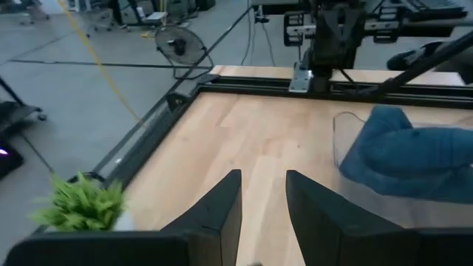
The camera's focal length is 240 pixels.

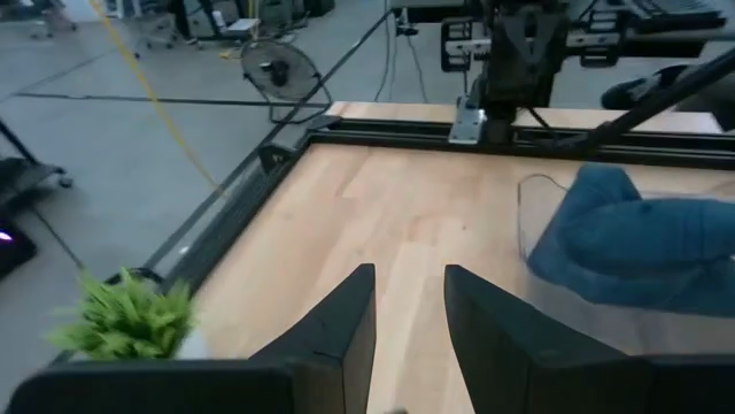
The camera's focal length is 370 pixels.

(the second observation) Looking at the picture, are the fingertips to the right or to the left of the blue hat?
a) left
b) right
a)
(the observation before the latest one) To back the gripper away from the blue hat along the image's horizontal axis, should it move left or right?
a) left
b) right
a)
